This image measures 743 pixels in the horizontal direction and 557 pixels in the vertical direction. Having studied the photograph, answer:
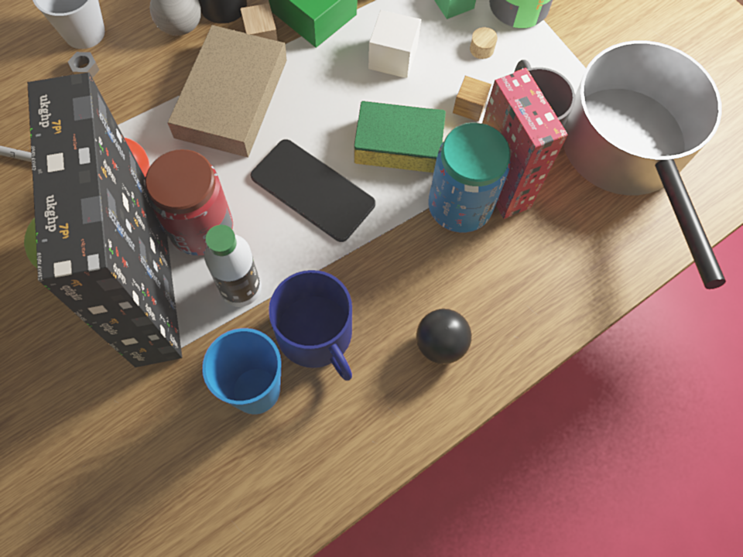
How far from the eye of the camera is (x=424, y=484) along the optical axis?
4.542 ft

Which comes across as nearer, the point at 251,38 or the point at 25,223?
the point at 25,223

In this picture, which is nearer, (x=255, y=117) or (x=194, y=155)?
(x=194, y=155)

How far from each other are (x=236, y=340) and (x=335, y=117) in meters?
0.36

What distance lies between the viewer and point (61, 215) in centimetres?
59.9

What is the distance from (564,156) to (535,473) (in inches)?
27.40

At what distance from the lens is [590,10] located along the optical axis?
3.436 ft

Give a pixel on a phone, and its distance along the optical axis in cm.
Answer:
[313, 189], 91.9 cm

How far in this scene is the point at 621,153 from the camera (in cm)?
85.8

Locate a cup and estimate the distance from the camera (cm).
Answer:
(244, 370), 83.1 cm

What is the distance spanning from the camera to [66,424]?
0.81 metres

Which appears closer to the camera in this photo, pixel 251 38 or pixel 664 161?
pixel 664 161

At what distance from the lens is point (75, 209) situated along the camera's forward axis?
1.974ft

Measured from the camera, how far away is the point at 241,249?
0.77 metres

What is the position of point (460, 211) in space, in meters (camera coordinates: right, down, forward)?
(0.104, -0.079, 0.854)

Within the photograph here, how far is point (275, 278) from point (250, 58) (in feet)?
0.99

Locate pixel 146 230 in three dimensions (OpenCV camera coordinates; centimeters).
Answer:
(-24.0, -5.1, 77.6)

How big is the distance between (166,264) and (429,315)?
1.031ft

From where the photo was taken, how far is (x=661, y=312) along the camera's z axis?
1523mm
